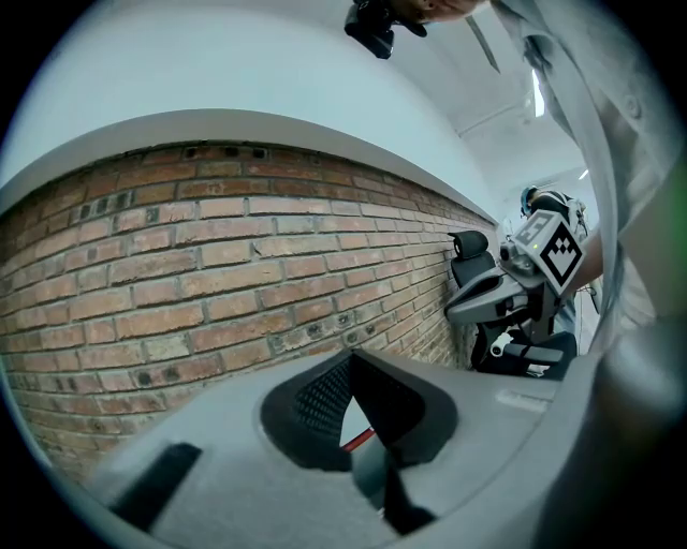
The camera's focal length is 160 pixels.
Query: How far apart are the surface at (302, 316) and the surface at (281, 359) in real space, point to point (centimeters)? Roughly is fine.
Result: 12 cm
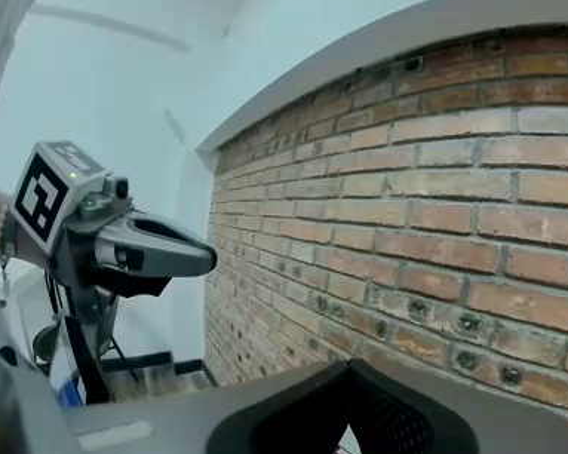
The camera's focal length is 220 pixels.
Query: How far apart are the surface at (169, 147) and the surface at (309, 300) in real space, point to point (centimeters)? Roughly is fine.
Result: 130 cm
